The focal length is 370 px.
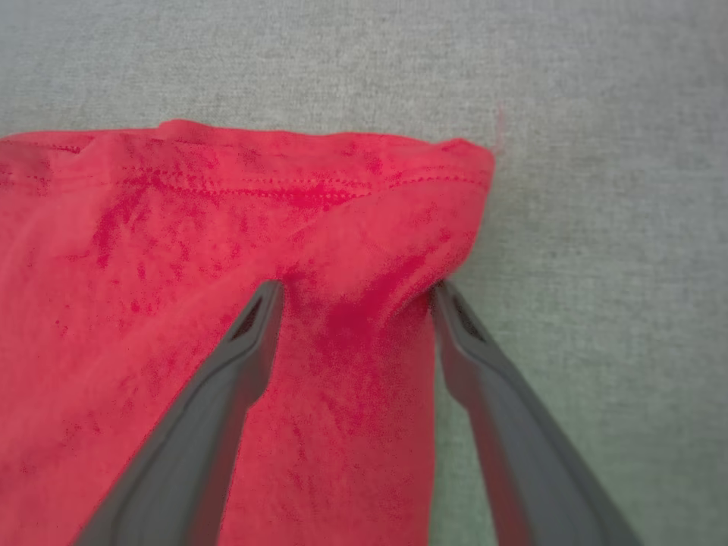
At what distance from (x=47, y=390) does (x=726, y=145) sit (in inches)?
10.30

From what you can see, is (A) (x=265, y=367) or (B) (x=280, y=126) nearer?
(A) (x=265, y=367)

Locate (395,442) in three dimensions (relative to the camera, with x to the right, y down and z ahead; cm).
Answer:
(1.0, 5.3, 11.7)

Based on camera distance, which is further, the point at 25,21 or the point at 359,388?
the point at 25,21

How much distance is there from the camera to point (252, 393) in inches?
3.20

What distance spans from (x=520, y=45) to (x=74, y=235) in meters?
0.19

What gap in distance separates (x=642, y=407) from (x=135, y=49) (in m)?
0.25

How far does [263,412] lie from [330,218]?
67mm

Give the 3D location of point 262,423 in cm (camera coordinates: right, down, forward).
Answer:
(-3.3, 4.9, 11.9)

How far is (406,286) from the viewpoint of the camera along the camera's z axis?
0.12 metres

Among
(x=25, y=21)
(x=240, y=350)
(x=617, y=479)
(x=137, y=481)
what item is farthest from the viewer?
(x=25, y=21)

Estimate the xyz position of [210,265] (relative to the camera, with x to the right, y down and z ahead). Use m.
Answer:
(-0.055, -0.003, 0.130)

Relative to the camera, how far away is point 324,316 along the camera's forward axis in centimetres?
12.2

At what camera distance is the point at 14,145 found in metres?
0.14

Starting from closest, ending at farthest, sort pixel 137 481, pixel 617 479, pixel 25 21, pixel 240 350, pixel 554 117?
pixel 137 481, pixel 240 350, pixel 617 479, pixel 554 117, pixel 25 21

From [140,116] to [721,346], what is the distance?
0.766ft

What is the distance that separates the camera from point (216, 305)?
0.12 meters

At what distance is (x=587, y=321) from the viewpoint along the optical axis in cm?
12.4

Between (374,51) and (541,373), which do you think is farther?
(374,51)

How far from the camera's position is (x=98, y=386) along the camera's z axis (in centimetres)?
12.4

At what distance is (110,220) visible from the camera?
0.440 feet

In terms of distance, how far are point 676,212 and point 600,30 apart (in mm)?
80

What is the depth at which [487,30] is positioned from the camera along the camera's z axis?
0.494 ft
